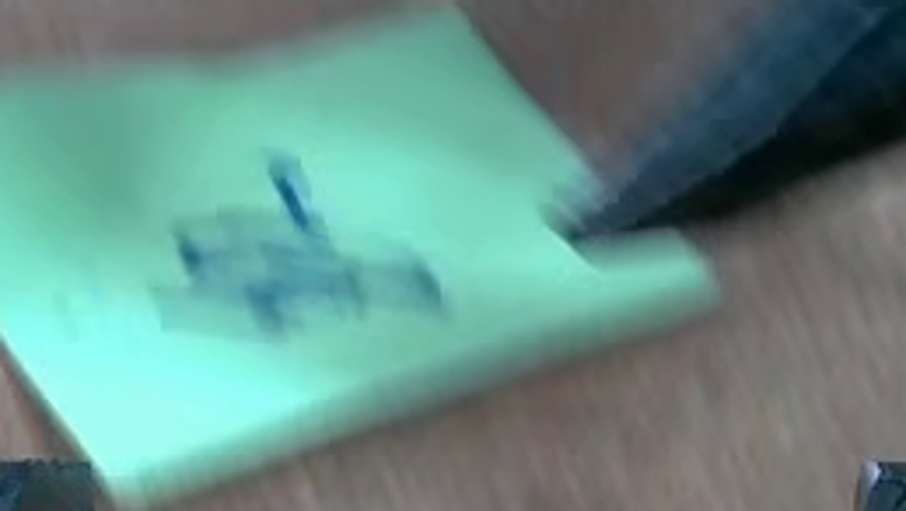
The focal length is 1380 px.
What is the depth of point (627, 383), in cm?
15.7
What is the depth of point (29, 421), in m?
0.14
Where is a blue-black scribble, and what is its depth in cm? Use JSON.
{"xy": [271, 274], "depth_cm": 15.6}
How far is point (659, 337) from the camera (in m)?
0.16
